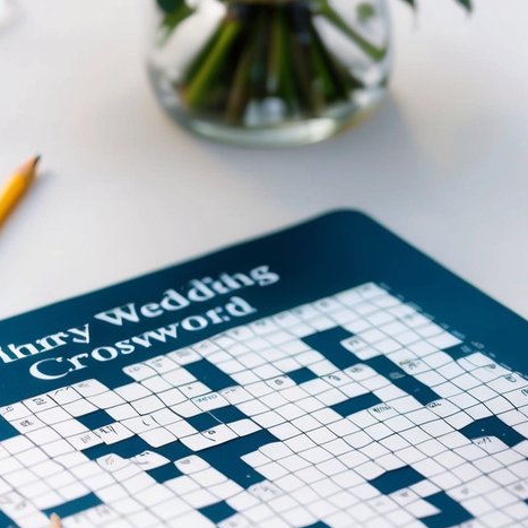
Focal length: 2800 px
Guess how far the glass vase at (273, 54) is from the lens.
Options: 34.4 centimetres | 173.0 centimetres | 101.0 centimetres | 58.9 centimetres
101.0 centimetres
